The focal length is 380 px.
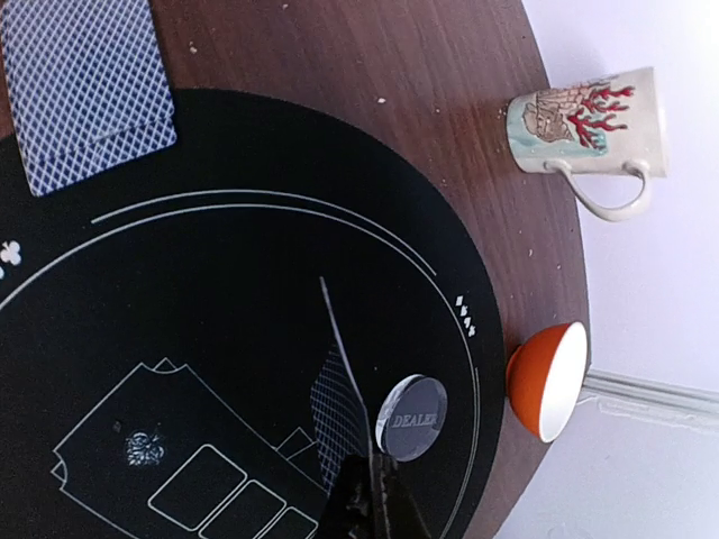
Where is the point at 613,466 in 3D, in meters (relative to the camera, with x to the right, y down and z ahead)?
(0.386, 0.310, 0.447)

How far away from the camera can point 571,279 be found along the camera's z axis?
1.450 feet

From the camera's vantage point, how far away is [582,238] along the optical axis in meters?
0.470

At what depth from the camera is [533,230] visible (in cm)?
35.4

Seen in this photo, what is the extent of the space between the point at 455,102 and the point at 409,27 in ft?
0.215

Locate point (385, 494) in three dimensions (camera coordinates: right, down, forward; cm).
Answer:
(0.4, 4.8, 7.0)

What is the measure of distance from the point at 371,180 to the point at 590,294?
0.465m

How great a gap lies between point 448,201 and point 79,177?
0.722 feet

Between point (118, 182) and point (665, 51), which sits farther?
point (665, 51)

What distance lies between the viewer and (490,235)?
0.978 feet

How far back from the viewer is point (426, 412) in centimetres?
24.6

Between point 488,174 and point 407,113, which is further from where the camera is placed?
point 488,174

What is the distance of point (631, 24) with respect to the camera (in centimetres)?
27.8

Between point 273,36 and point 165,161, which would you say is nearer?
point 165,161

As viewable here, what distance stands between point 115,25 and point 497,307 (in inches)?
12.62

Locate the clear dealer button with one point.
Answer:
[410, 418]

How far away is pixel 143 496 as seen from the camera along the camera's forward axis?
0.132 m

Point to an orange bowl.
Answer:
(548, 383)

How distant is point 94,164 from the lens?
11.5cm
